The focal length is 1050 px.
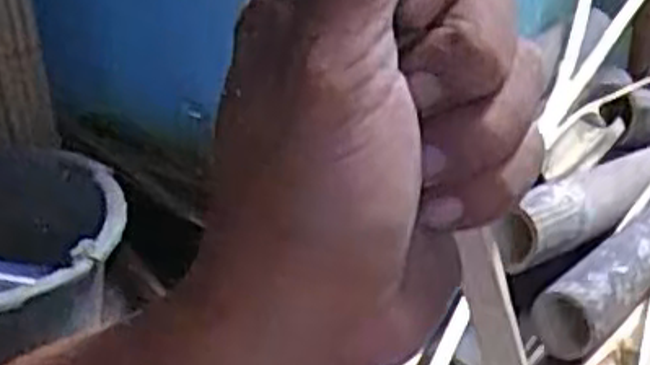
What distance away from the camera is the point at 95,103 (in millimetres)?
1213

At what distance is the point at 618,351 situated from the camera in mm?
806

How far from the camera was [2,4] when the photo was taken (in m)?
1.127

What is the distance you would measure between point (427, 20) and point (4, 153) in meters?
0.890

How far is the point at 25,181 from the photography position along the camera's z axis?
1.077m

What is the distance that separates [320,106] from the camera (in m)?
0.244

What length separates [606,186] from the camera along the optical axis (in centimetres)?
90.5

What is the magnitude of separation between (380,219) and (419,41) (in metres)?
0.046

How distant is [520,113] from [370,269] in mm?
57

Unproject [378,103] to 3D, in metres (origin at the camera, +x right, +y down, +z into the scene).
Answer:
(0.013, -0.018, 0.242)

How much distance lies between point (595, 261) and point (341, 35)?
64.0 cm

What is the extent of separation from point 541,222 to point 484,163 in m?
0.577

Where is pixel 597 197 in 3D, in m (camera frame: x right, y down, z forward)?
(0.232, 0.012, 0.877)

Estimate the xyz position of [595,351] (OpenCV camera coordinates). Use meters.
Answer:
(0.208, 0.130, 0.786)

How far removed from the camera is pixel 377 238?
25.2 cm

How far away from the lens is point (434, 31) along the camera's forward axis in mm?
258

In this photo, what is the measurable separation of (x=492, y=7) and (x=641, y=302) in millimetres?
624

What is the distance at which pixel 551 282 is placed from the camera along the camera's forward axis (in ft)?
2.663
